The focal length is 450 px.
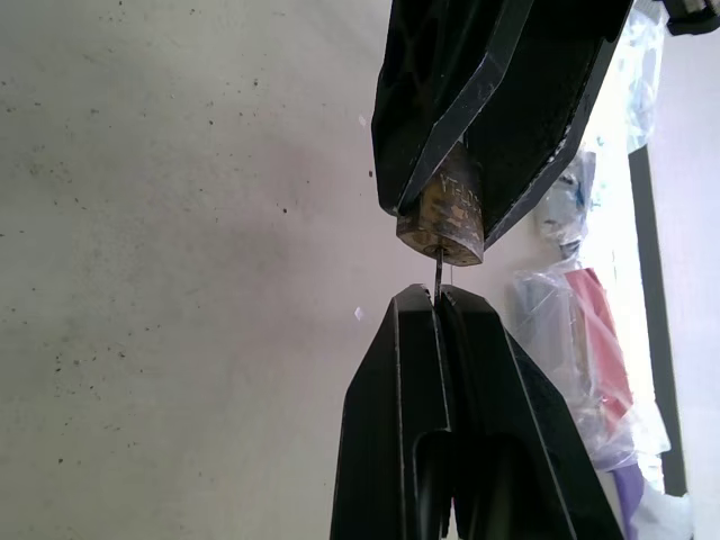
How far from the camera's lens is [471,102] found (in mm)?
79

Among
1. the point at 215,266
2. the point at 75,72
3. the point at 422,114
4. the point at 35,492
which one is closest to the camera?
the point at 422,114

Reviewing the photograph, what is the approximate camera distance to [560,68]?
93mm

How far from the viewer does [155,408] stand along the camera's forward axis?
0.428 ft

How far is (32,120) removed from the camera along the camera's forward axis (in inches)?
4.54

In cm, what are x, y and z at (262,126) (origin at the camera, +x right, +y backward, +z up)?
(-3.8, -18.5, 6.0)

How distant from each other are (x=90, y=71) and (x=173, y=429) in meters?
0.11

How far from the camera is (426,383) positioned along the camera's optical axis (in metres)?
0.06

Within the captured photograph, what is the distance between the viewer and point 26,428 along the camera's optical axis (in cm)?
10.4

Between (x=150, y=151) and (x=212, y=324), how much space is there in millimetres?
60

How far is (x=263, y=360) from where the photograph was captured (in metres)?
0.17

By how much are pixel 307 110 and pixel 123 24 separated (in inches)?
3.44

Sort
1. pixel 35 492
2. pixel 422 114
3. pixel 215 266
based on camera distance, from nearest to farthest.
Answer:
pixel 422 114 → pixel 35 492 → pixel 215 266

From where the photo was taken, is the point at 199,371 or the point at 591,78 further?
the point at 199,371

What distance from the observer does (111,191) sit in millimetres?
130

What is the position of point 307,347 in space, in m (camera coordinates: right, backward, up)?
(-0.020, -0.188, -0.033)

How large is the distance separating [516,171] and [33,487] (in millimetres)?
134

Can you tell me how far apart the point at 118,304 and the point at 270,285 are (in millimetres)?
61

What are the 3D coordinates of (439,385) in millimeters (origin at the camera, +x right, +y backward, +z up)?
(12, -64, -17)

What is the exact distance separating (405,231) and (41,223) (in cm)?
9.4

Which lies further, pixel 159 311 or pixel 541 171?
pixel 159 311

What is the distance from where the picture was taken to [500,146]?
100 millimetres

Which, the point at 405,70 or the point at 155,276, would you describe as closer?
the point at 405,70
